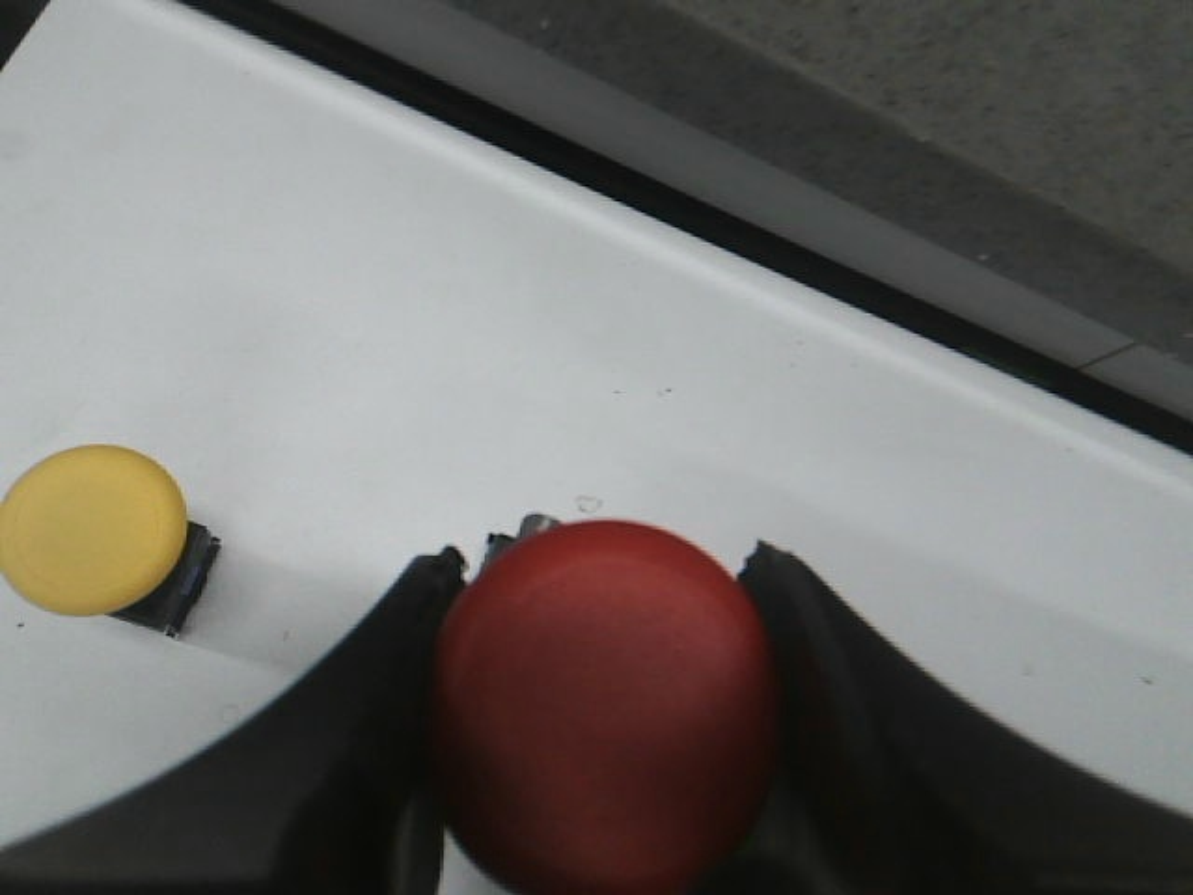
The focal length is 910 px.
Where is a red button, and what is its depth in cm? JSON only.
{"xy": [606, 690], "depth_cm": 9.6}
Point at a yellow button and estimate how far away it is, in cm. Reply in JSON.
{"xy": [94, 523], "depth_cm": 20.2}
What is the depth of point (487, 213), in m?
0.337
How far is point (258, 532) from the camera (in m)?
0.283
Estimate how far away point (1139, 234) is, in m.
0.292
